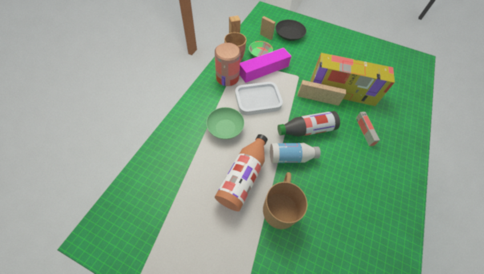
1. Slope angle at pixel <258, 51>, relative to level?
0°.
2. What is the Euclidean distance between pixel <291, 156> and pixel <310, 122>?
11.3 centimeters.
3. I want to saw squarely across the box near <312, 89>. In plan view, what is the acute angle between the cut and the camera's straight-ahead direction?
15°.
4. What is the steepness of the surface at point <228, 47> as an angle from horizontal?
0°.
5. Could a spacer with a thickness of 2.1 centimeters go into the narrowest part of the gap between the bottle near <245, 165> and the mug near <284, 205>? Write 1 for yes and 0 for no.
1
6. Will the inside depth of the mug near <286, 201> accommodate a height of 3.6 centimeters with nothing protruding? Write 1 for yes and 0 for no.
1
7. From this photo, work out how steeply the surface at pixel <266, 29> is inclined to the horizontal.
90°.
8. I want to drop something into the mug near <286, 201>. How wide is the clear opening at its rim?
8.3 centimeters.
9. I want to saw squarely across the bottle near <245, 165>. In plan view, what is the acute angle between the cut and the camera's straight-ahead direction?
63°.
